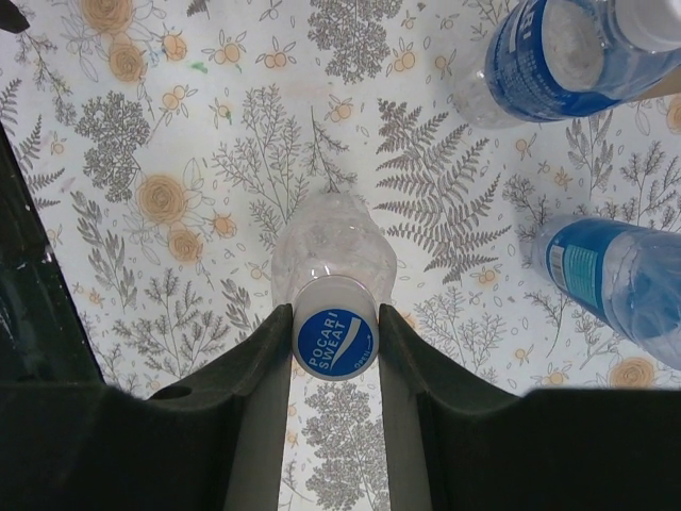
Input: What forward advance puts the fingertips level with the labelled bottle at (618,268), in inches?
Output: 2.4 in.
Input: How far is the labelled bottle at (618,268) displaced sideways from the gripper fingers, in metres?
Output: 0.152 m to the right.
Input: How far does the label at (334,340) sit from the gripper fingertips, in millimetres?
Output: 15 mm.
